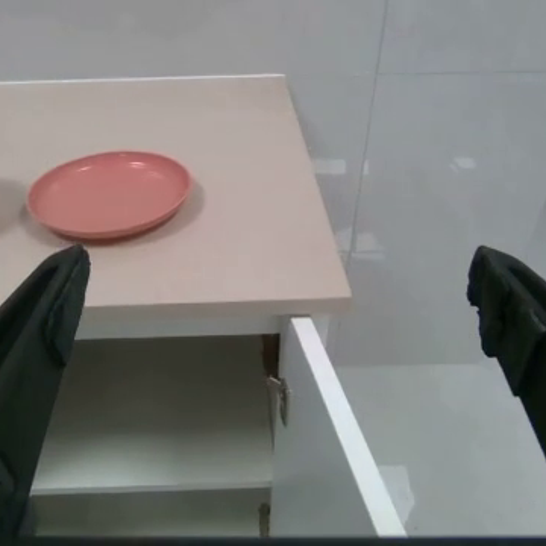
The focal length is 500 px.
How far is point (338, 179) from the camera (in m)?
1.02
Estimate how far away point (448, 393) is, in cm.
120.4
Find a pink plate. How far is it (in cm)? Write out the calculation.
Pixel: (106, 196)
Endpoints: (29, 195), (187, 195)
Size in pixels = 187 - 29 = 158 px
True size ≈ 16.4 cm
Depth = focal length · true size / size in pixels = 500 · 16.4 / 158 = 51.9 cm
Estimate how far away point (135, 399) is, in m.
0.76
